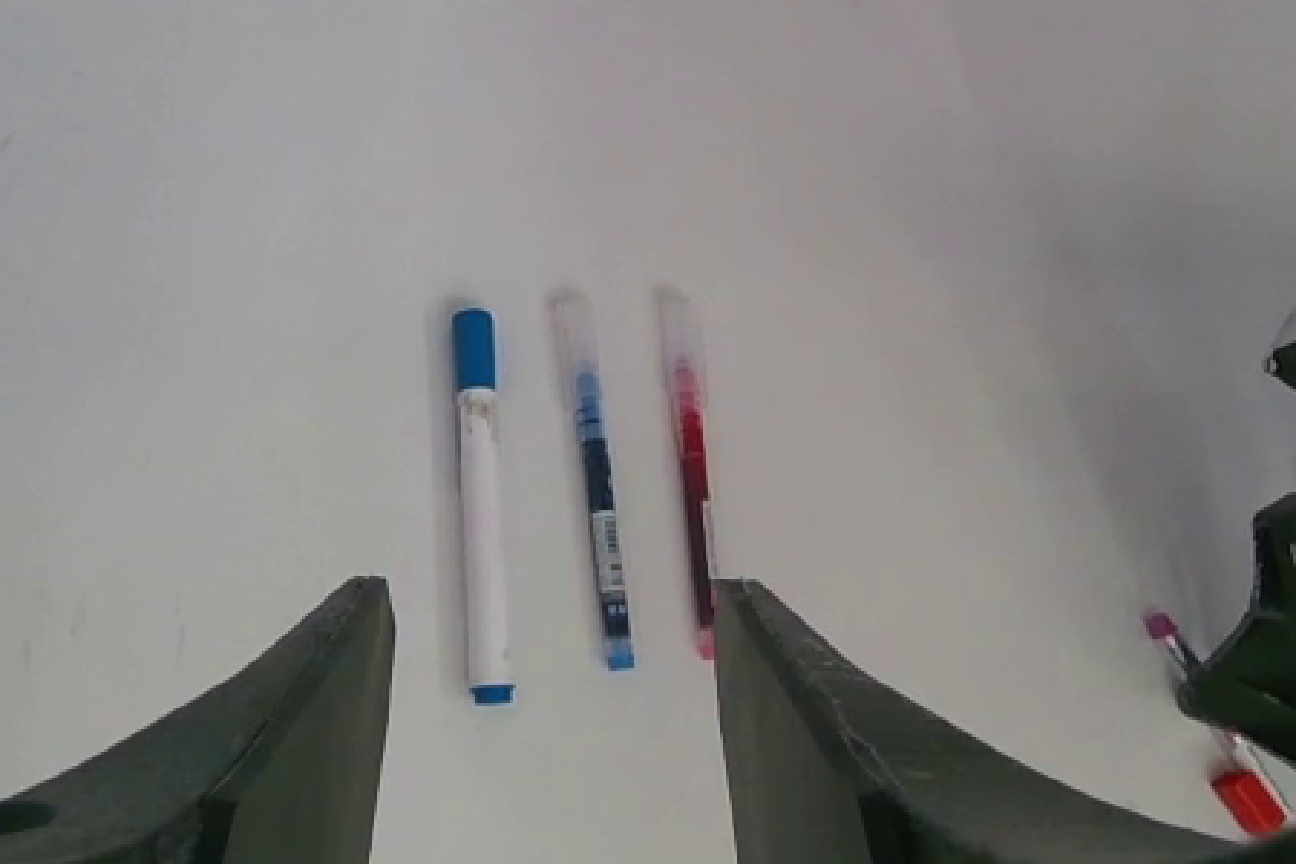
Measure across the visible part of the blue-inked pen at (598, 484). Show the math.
Real size ≈ 14.8 cm
Edge pixels: (569, 291), (626, 670)
Size in the image = √((626 - 569)² + (670 - 291)²) = 383 px
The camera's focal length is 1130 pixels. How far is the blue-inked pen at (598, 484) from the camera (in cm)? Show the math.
Depth = focal length × real size / size in the image = 1130 × 14.8 / 383 = 43.7 cm
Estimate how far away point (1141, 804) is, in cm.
43.8
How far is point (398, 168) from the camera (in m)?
0.442
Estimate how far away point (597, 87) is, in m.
0.472
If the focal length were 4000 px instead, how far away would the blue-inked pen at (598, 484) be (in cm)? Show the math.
Depth = focal length × real size / size in the image = 4000 × 14.8 / 383 = 154.6 cm
